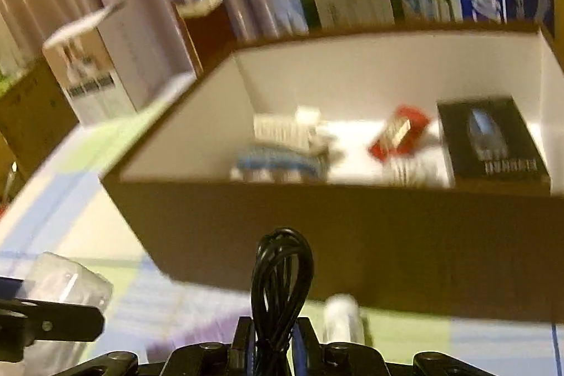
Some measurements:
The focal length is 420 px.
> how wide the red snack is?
1.4 inches.
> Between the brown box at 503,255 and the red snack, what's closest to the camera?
The brown box.
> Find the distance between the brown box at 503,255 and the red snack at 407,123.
8.3 inches.
